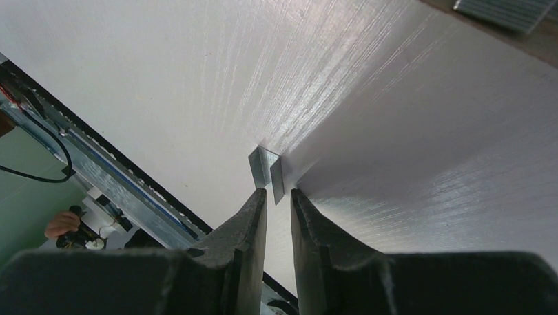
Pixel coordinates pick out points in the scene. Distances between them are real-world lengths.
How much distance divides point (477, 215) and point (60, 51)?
267mm

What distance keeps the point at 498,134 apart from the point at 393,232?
0.066 meters

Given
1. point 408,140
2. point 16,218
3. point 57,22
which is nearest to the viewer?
point 408,140

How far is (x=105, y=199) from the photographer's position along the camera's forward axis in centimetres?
79.9

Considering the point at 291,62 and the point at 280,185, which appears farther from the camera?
the point at 280,185

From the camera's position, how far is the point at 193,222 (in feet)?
1.178

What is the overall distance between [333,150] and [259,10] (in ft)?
0.175

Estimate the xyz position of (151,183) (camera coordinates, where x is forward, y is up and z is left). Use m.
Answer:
(0.347, -0.031, 0.149)

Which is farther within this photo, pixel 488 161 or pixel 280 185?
pixel 280 185

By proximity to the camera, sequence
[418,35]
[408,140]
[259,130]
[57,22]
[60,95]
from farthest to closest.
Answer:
1. [60,95]
2. [57,22]
3. [259,130]
4. [408,140]
5. [418,35]

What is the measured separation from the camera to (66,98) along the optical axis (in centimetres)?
30.1

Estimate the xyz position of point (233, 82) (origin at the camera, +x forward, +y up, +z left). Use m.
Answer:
(0.117, 0.029, 0.018)

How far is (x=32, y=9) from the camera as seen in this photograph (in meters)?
0.187

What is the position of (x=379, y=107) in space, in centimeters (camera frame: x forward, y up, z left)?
(8.3, 1.4, -2.9)

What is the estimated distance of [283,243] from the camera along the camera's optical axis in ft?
0.722

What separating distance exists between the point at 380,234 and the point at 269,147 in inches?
2.48

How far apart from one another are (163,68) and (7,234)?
1833 millimetres

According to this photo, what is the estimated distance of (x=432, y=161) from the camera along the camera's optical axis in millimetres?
85

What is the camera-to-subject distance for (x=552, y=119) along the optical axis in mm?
60

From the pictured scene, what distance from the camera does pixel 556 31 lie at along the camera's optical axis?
0.048 m

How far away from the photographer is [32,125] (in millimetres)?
699

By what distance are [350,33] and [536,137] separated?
0.048 meters

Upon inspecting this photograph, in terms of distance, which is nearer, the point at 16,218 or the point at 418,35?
the point at 418,35
